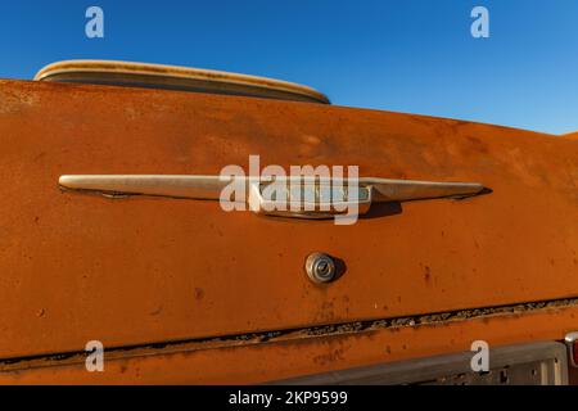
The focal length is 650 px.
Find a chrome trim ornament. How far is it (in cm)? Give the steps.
Position in the image: (275, 190)
Edges: (59, 183), (475, 194)
Size in pixels = √((475 − 59)² + (194 − 183)²) = 416 px
Real size ≈ 45.0 cm
Depth = focal length × real size ÷ size in pixels = 650 × 45.0 ÷ 416 = 70.3 cm
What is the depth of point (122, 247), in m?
0.65
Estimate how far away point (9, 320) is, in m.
0.61
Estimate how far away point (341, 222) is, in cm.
72.3
